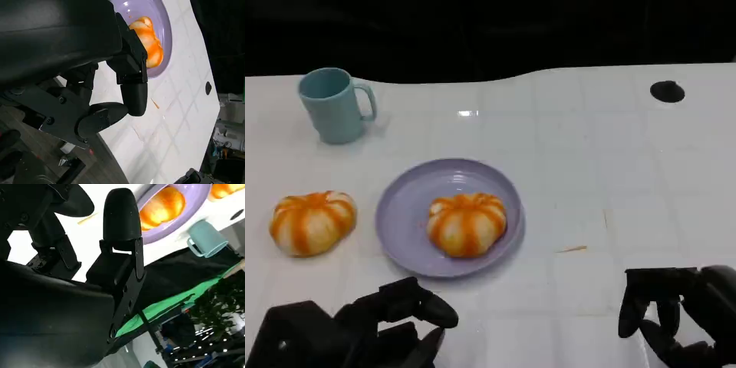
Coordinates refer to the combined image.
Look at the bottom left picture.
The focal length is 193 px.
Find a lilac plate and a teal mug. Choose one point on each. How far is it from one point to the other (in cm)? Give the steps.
Lilac plate: pixel (192, 191), depth ~ 39.8 cm
Teal mug: pixel (205, 240), depth ~ 54.9 cm
Difference in the image plane ~ 13.3 cm
Depth difference = 54.9 - 39.8 = 15.1 cm
Total distance = sqrt(difference in the image plane**2 + depth difference**2) = sqrt(13.3**2 + 15.1**2) = 20.1 cm
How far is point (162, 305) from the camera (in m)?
1.02
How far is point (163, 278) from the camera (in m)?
1.02
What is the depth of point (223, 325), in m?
4.16
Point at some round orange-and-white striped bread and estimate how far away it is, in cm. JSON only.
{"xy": [162, 207], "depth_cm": 33.1}
